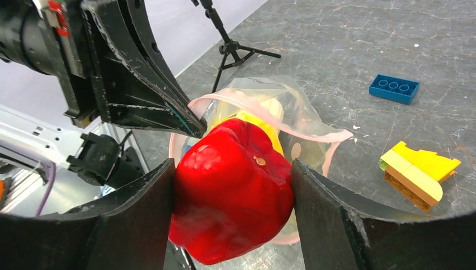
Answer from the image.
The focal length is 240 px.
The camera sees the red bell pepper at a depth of 12 centimeters.
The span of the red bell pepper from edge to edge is 8 centimeters.
